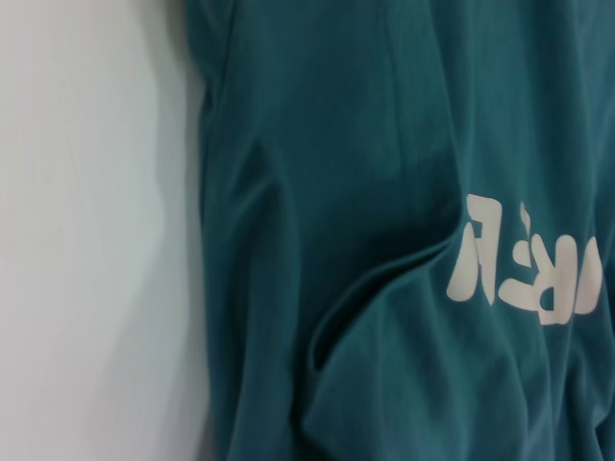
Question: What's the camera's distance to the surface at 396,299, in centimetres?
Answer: About 23.0 cm

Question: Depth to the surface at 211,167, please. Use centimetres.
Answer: About 17.1 cm

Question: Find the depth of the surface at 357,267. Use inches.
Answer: About 8.4 in

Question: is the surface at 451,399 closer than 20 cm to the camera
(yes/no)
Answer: No

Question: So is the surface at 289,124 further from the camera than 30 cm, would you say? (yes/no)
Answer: No

